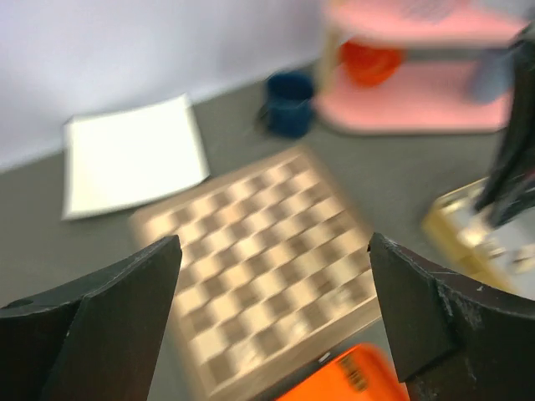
- If I nudge the gripper to the left, will it move away from the orange tray at [359, 375]? True or false?
= True
- I need the orange tray at [359, 375] at the chessboard at [276, 287]. Do I move it left or right in the picture?
= left
- To reach the chessboard at [276, 287], which vertical direction in the picture must the orange tray at [359, 375] travel?
= up
